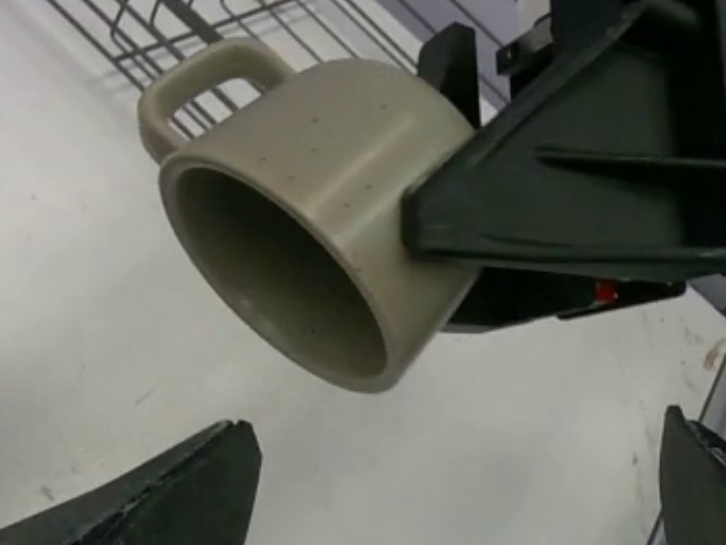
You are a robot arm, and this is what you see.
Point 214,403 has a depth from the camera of 423 millimetres.
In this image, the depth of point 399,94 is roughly 170 millimetres.
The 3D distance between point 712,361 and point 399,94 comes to 528 millimetres.
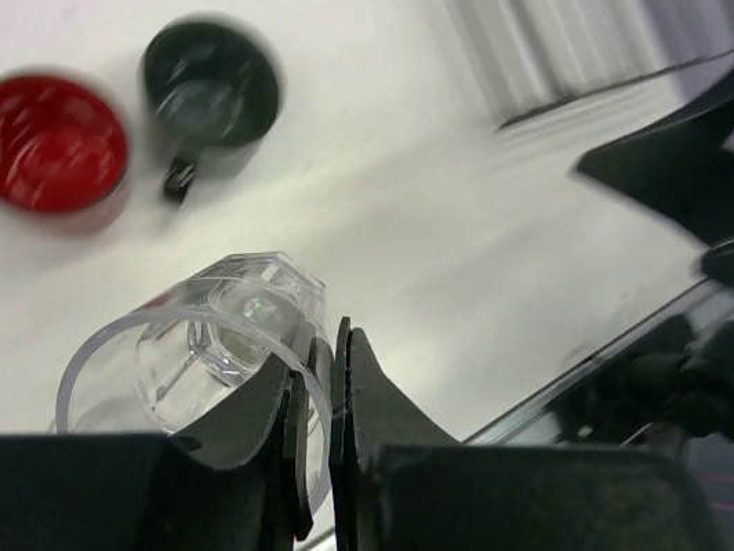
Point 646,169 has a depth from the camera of 290 millimetres.
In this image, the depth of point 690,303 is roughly 583 millimetres.
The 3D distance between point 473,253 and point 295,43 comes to 242 millimetres.
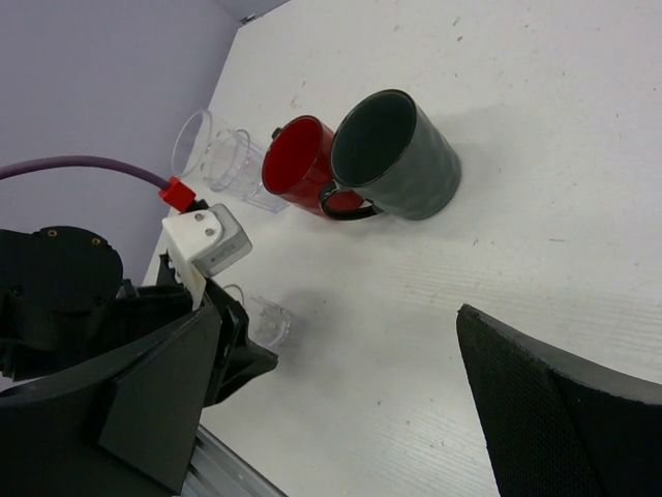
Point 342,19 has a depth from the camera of 588 millimetres.
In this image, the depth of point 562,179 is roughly 305 millimetres.
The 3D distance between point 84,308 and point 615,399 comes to 267 millimetres.
